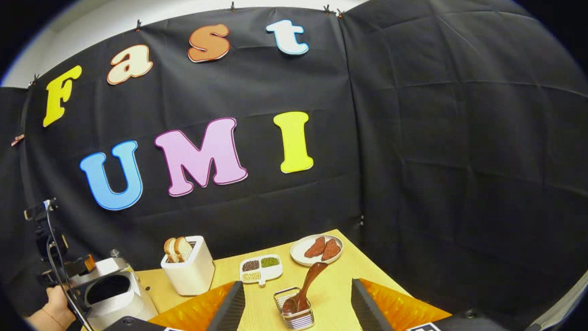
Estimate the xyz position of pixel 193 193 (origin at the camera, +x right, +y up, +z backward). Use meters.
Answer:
(-0.429, -0.129, -0.849)

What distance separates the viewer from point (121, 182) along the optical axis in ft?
2.416

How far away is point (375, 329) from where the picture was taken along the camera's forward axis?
7.3 cm

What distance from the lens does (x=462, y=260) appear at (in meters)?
0.587

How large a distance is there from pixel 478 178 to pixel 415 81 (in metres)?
0.502

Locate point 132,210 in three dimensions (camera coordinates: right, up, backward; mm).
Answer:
(-733, -207, -757)

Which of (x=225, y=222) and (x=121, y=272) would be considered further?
(x=225, y=222)

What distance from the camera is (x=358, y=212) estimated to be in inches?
43.53

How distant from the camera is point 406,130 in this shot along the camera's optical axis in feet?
2.728

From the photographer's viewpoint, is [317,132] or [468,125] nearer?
[468,125]

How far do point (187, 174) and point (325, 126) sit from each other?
0.675 m

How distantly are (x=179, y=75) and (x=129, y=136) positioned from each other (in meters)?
0.379

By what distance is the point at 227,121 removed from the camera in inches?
34.61

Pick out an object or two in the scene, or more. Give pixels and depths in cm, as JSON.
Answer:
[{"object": "wooden spoon", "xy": [303, 290], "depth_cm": 41.2}]

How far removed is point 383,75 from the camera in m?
0.879

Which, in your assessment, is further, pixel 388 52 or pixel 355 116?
pixel 355 116

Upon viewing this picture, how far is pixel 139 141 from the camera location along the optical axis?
2.507 feet

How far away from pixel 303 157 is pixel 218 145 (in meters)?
0.387
